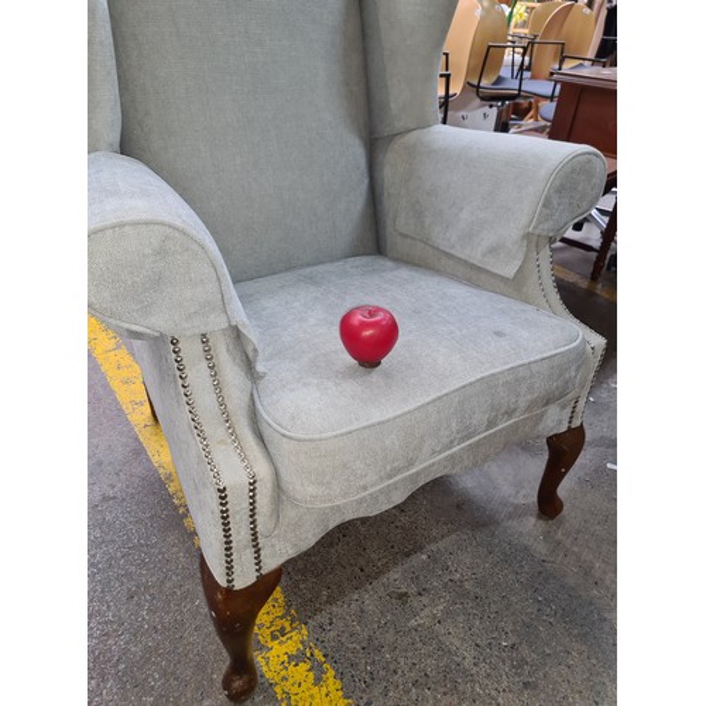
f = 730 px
the carved wooden foot at pixel (237, 626) span:
16 cm
the red apple span across:
8 cm
farthest of the chair armrest at pixel (486, 191) and the red apple:
The chair armrest
the chair seat cushion distance from viewpoint:
102 cm
